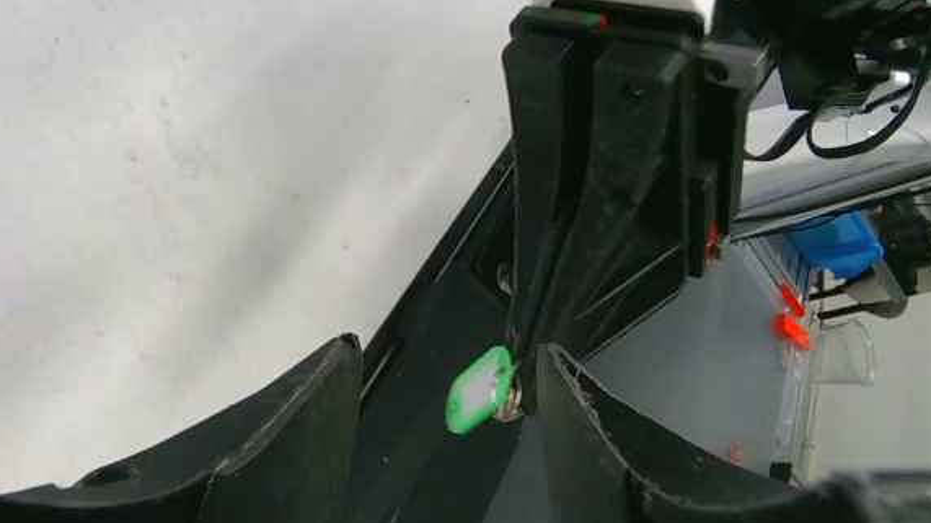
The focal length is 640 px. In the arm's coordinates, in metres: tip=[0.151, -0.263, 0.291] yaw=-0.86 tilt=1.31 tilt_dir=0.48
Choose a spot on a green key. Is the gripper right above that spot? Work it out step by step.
Green key: at (481, 386)
Going straight down, the gripper lands at: (129, 434)
Offset right in the picture ≈ 0.056 m
Offset up in the picture ≈ 0.005 m
Picture right, in the arm's axes = (cos(yaw), sin(yaw)) = (cos(-0.86), sin(-0.86)) = (0.652, -0.758)
Picture up, in the arm's axes = (-sin(yaw), cos(yaw)) = (0.758, 0.652)
Move = offset right × picture right + offset up × picture up = 0.056 × (0.652, -0.758) + 0.005 × (0.758, 0.652) = (0.040, -0.039) m
New position = tip + move = (0.151, -0.263) + (0.040, -0.039) = (0.191, -0.302) m
Distance to move = √(0.040² + (-0.039)²) = 0.056 m
Lined up (within 0.02 m)? 0.056 ≥ 0.02, so no
